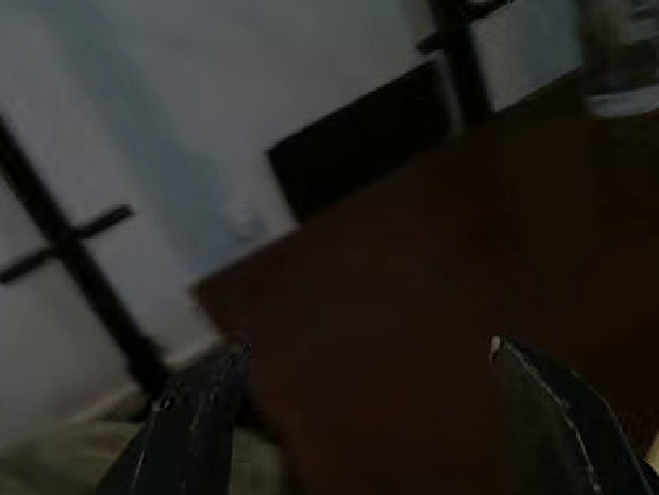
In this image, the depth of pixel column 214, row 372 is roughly 9.8 cm.
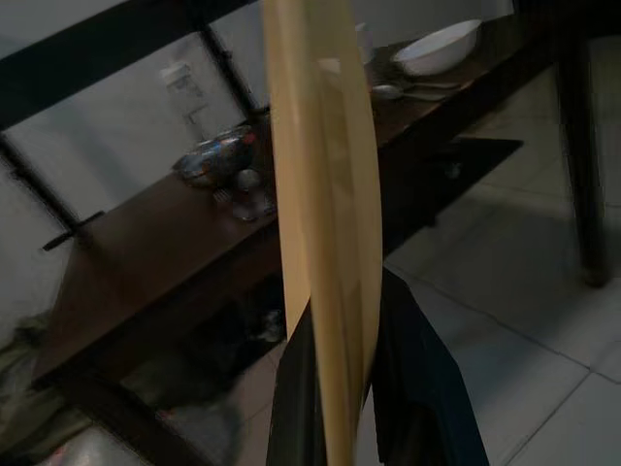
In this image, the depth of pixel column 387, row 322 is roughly 7.6 cm.
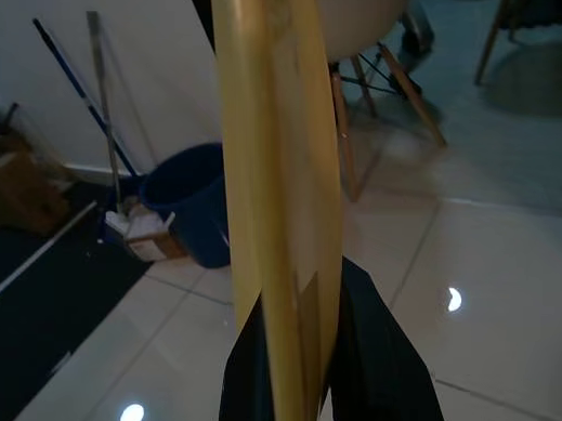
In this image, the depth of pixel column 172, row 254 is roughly 131.4 cm.
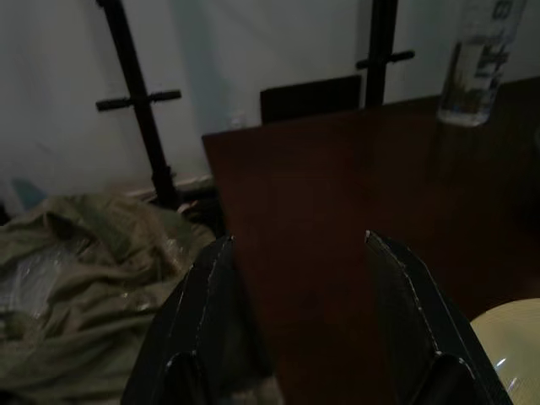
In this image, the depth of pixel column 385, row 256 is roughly 9.4 cm.
